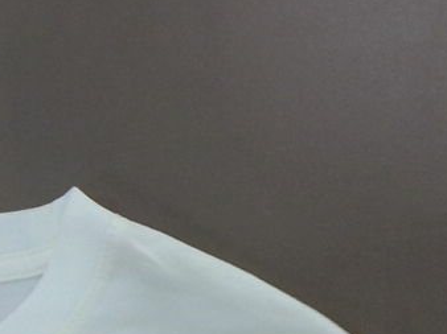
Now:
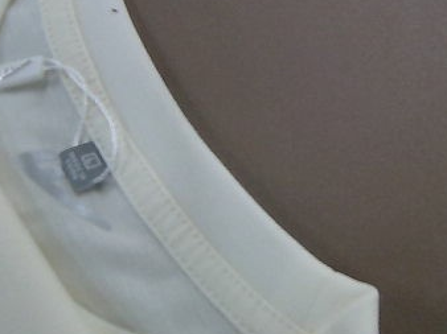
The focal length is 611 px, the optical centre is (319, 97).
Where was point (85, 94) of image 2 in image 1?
out of view
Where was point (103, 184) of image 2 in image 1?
out of view
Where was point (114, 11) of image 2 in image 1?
out of view
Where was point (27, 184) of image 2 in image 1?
out of view
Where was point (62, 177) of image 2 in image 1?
out of view
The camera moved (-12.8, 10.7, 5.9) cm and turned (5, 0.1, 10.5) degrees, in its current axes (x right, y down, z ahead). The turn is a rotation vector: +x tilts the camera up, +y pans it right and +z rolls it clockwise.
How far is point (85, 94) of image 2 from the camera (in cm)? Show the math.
Match in image 1: out of view, so can't triangulate
Depth by eye: about 20.5 cm
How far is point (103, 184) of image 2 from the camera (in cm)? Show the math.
Match in image 1: out of view, so can't triangulate
Depth by eye: about 19.4 cm
